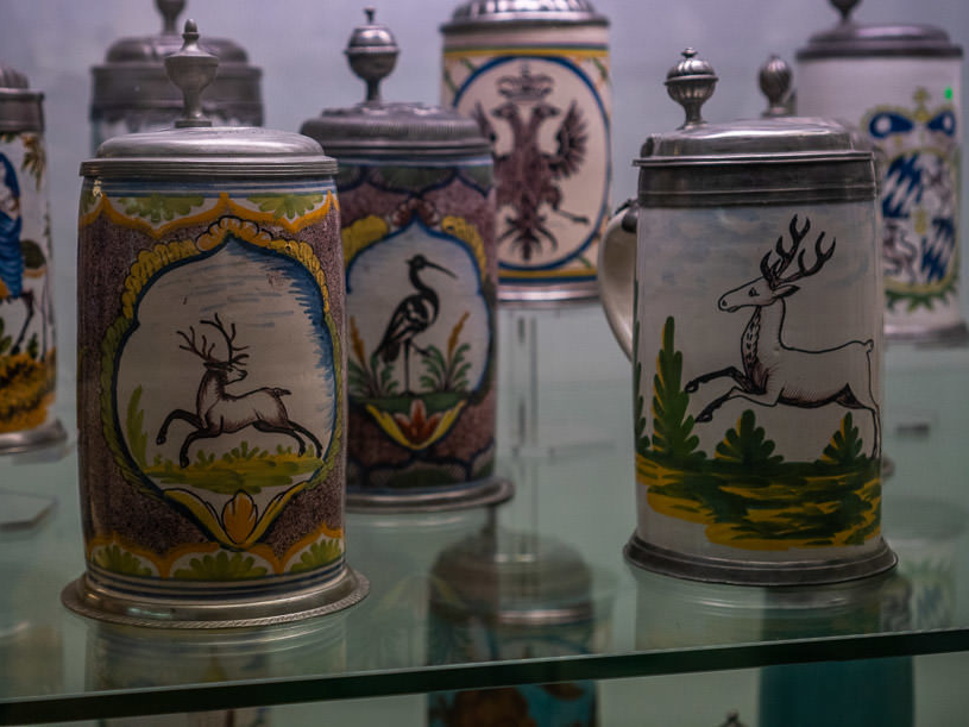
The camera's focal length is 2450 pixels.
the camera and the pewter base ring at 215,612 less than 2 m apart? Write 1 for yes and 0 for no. 1
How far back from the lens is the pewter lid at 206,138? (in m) 1.01
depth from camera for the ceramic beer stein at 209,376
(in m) 1.01
